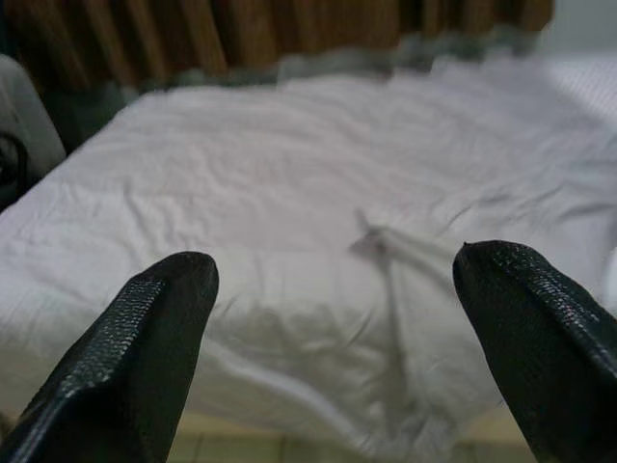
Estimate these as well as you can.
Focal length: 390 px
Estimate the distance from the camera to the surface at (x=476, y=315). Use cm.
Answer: ~9.1 cm.
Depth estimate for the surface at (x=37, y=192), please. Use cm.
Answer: ~88.4 cm.
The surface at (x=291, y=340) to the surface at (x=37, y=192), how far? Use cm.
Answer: ~73.7 cm.
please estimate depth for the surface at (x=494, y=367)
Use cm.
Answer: ~8.4 cm.
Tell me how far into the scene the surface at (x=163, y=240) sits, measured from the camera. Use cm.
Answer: ~66.0 cm.
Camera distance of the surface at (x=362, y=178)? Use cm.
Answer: ~74.8 cm.
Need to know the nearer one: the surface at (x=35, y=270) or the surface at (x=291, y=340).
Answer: The surface at (x=291, y=340).
